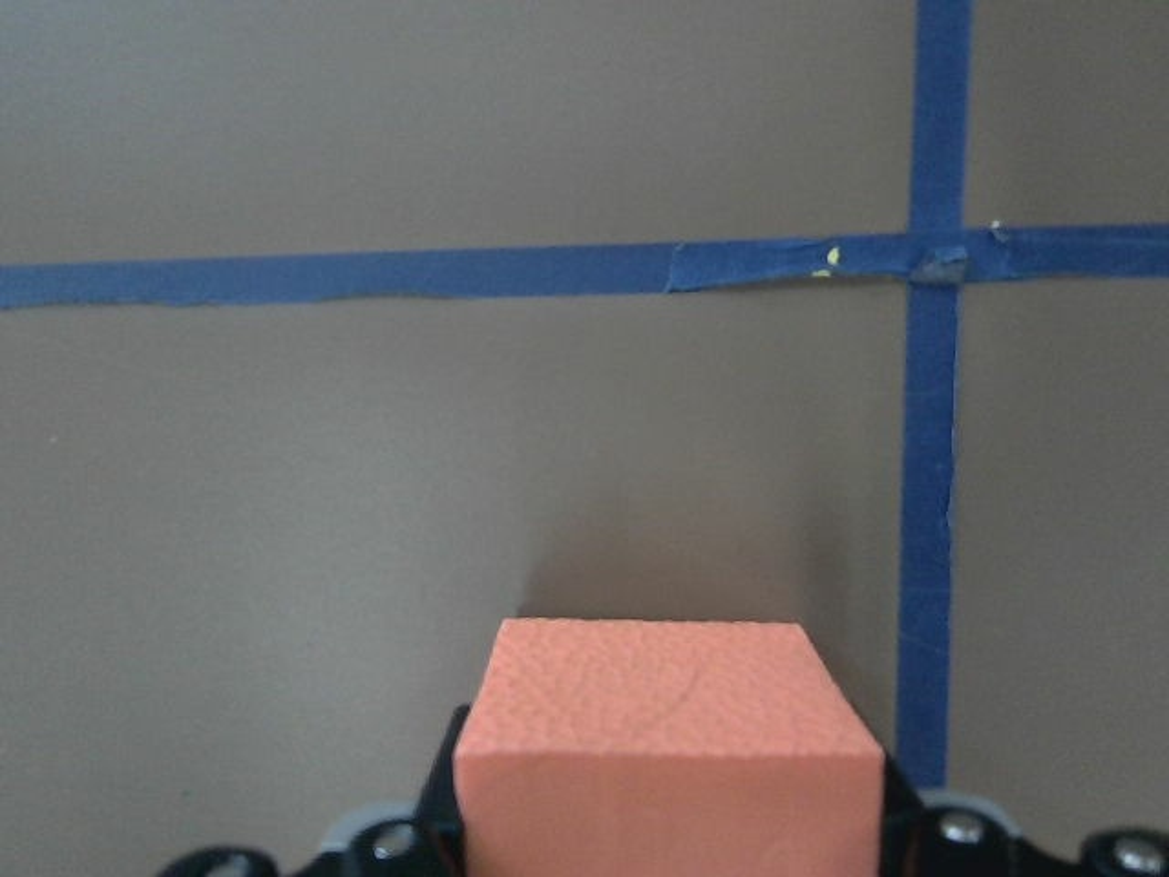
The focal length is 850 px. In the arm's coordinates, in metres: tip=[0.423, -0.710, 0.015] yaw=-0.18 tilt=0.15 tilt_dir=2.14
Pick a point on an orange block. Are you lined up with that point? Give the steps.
Orange block: pixel (631, 748)
Spot straight below the gripper: (651, 746)
Offset right in the image: about -0.002 m
Offset up in the image: about 0.015 m
Image right, in the arm's axes = (cos(yaw), sin(yaw)) = (cos(-0.18), sin(-0.18)) = (0.984, -0.179)
Image up, in the arm's axes = (-sin(yaw), cos(yaw)) = (0.179, 0.984)
Move = offset right * image right + offset up * image up = -0.002 * (0.984, -0.179) + 0.015 * (0.179, 0.984) = (0.001, 0.015) m
New position = tip + move = (0.423, -0.710) + (0.001, 0.015) = (0.424, -0.695) m
Length of the move = sqrt(0.001^2 + 0.015^2) = 0.015 m
Lined up (within 0.02 m)? 0.015 < 0.02, so yes
